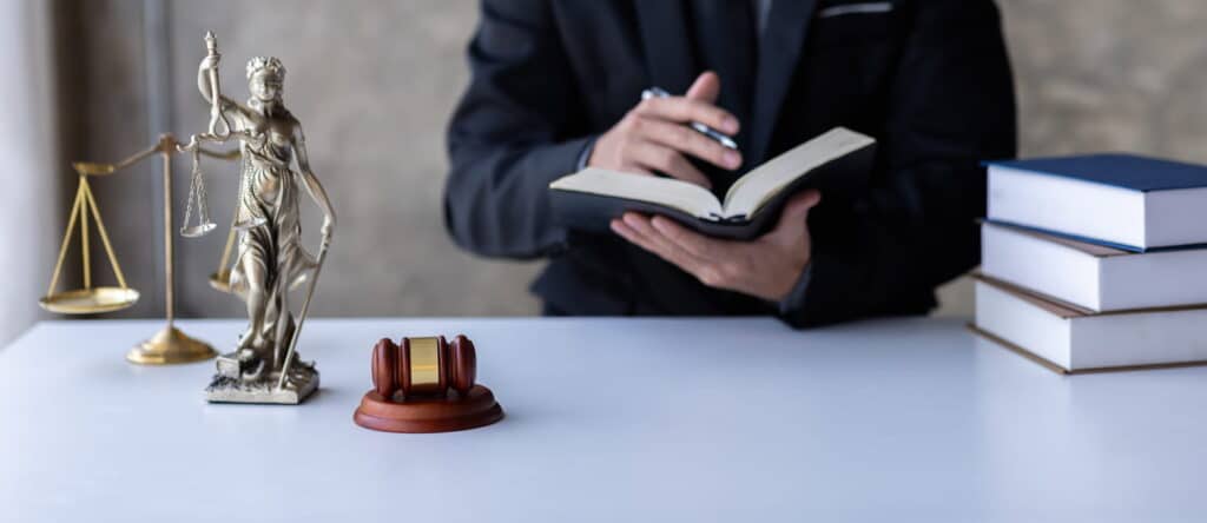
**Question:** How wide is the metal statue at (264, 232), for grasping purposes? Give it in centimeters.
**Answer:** Approx. 12.0 cm

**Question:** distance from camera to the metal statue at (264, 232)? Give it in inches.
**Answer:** Approx. 61.0 in

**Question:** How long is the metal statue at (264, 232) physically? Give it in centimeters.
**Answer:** Approx. 27.9 cm

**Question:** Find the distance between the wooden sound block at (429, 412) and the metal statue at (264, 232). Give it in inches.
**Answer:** Approx. 8.0 in

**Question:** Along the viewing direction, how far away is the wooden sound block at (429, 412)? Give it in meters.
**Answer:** Approx. 1.505 m

